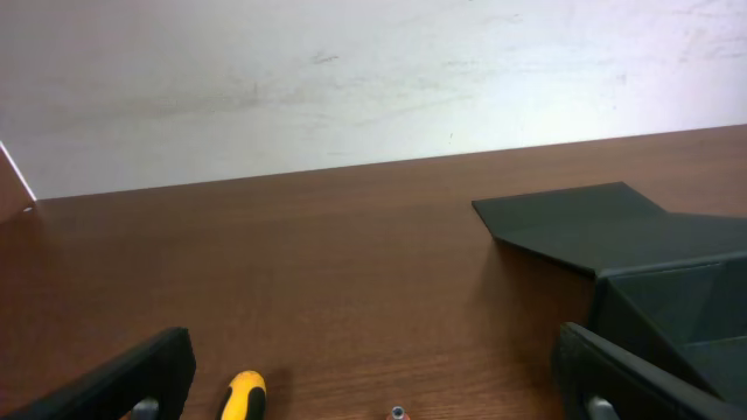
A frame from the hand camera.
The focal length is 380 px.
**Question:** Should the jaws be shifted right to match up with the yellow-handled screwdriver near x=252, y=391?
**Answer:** nope

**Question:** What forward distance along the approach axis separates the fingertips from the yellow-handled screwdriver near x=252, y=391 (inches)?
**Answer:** 3.8

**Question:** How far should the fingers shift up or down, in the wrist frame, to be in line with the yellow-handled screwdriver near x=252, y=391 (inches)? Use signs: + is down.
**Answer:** +5.6

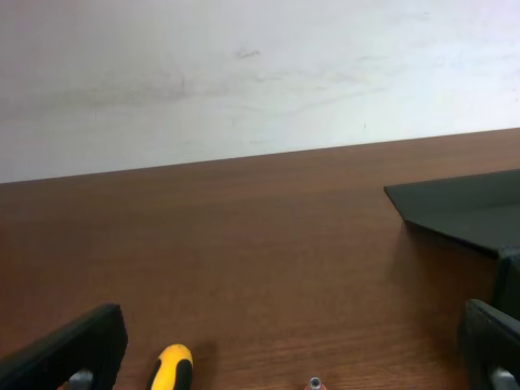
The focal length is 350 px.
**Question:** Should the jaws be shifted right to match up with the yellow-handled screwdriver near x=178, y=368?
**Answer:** nope

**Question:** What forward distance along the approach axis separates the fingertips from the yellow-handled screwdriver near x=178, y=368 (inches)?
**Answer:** 3.7

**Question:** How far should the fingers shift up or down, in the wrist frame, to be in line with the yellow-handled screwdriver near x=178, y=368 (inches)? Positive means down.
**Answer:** +5.6

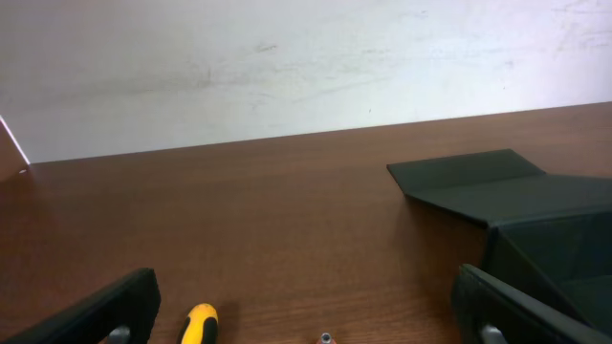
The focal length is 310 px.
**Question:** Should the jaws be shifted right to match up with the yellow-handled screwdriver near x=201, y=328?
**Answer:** nope

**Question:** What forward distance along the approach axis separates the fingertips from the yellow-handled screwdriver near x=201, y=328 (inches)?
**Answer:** 3.5

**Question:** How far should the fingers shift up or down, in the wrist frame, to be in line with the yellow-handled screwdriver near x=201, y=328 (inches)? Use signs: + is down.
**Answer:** +5.5

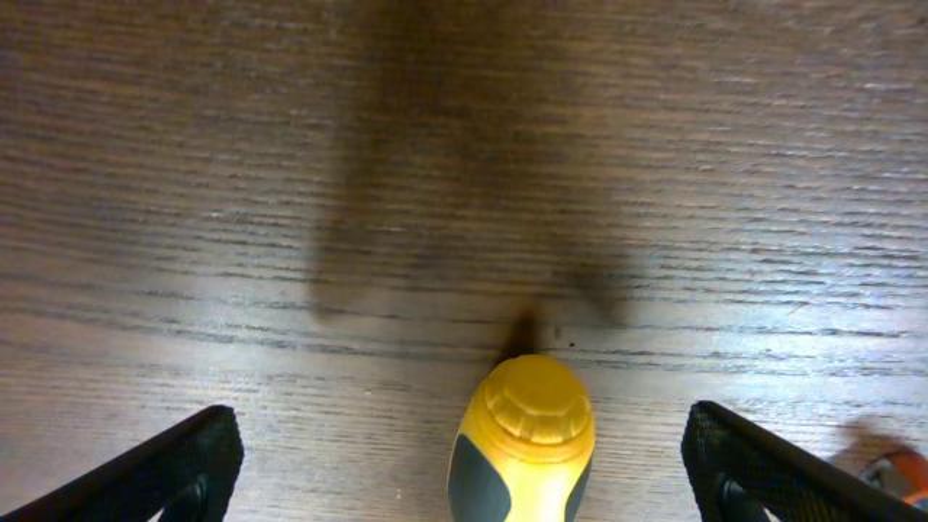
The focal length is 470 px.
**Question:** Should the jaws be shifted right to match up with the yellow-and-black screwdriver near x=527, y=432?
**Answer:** yep

